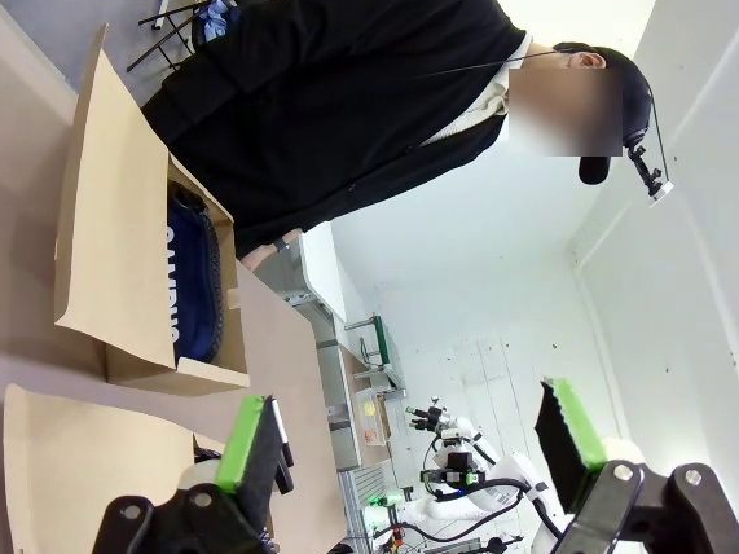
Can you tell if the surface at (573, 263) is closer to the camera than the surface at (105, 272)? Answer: no
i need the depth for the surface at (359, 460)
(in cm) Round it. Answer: 197 cm
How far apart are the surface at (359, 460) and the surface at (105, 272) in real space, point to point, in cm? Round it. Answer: 186 cm
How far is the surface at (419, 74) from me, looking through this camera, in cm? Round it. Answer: 61 cm
